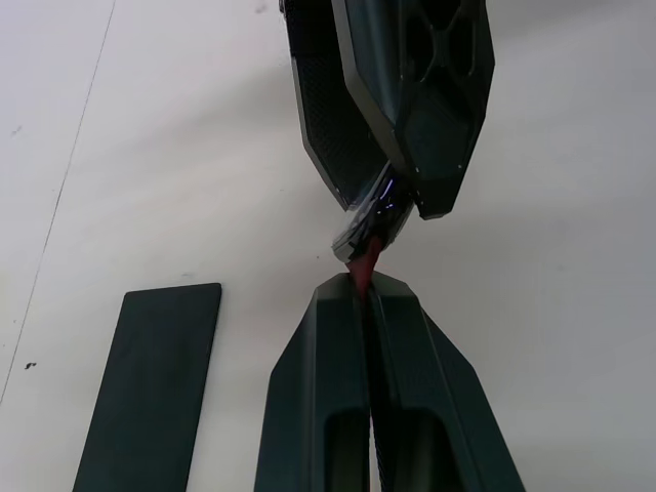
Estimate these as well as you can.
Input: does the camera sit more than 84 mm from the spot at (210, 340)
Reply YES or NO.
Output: YES
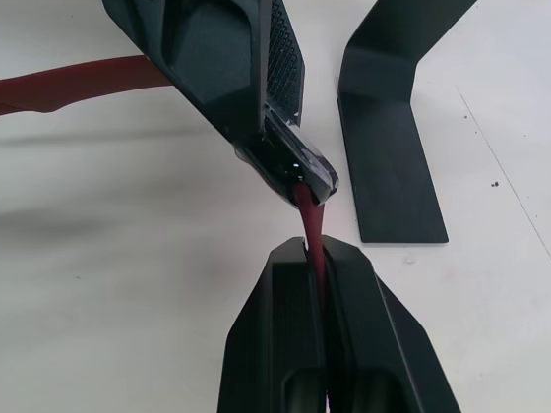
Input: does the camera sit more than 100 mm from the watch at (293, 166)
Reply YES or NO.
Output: NO
